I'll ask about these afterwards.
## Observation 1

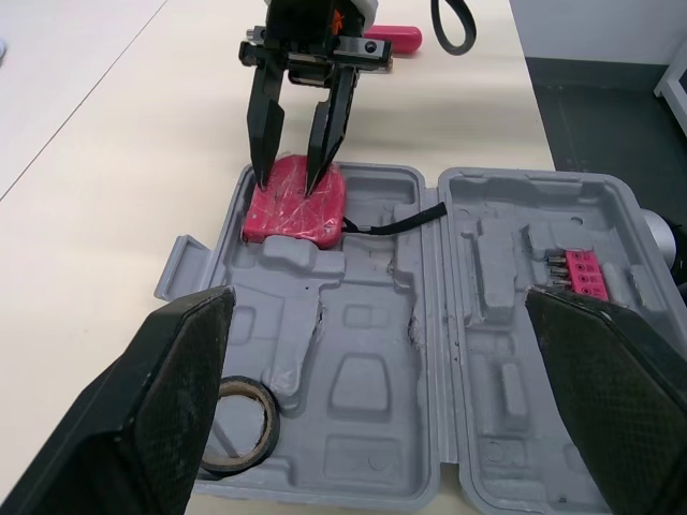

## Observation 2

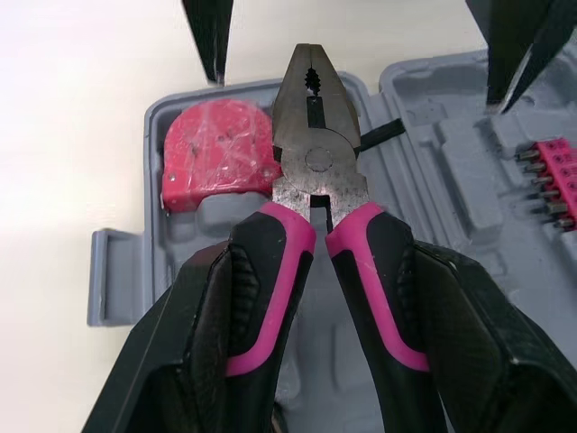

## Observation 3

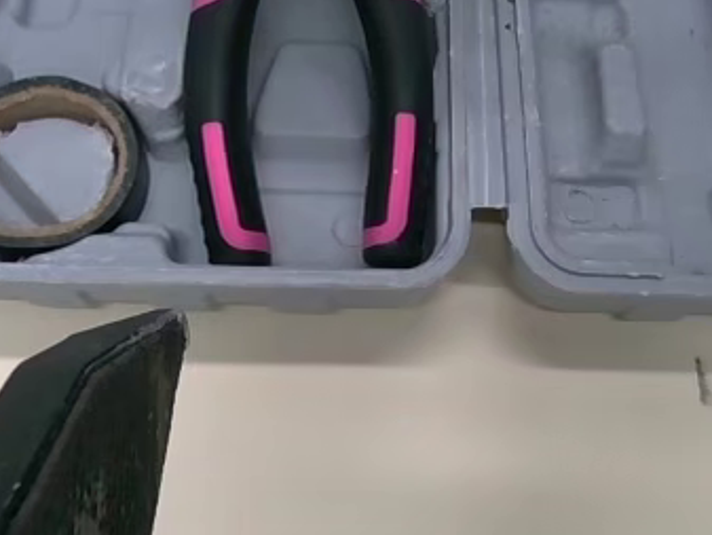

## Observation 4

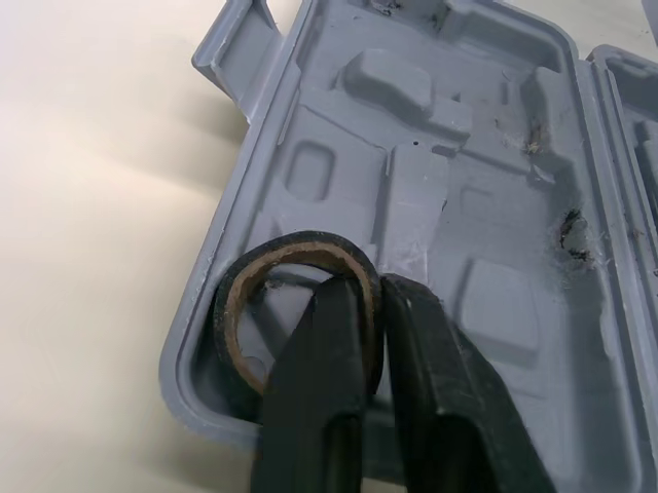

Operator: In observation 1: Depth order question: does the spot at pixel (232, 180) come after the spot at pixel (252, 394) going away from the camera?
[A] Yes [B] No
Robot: [A] Yes
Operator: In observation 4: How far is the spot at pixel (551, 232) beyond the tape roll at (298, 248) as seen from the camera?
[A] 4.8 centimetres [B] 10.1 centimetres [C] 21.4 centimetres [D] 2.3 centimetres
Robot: [A] 4.8 centimetres
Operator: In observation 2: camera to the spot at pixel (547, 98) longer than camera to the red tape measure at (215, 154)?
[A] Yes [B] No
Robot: [A] Yes
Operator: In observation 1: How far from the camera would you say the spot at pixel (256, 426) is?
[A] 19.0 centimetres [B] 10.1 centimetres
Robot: [A] 19.0 centimetres
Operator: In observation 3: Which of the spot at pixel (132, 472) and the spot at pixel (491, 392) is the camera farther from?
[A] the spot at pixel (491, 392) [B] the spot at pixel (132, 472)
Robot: [A] the spot at pixel (491, 392)
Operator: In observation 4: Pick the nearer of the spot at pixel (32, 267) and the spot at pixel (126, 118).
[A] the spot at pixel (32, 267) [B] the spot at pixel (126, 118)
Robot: [A] the spot at pixel (32, 267)
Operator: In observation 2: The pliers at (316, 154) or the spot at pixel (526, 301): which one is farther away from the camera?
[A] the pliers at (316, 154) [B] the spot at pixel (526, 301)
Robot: [B] the spot at pixel (526, 301)
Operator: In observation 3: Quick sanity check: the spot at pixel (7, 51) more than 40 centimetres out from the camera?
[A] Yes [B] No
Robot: [B] No
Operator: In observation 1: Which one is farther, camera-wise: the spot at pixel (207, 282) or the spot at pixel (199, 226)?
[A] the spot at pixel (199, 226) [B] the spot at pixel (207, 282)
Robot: [A] the spot at pixel (199, 226)
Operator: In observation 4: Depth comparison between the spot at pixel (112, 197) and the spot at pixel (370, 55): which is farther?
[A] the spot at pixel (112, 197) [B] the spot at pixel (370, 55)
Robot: [B] the spot at pixel (370, 55)
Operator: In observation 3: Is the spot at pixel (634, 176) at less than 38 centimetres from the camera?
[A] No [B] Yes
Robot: [B] Yes
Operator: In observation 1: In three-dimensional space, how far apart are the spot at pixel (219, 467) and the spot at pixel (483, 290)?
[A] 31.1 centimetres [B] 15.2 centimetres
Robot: [B] 15.2 centimetres
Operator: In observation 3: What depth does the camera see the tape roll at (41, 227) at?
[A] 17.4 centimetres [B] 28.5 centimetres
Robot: [A] 17.4 centimetres
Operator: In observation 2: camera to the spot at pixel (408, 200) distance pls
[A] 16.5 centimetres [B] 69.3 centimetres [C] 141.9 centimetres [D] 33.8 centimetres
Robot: [A] 16.5 centimetres
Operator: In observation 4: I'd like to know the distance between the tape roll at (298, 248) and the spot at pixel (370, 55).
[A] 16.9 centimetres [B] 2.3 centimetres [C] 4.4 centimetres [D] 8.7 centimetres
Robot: [D] 8.7 centimetres
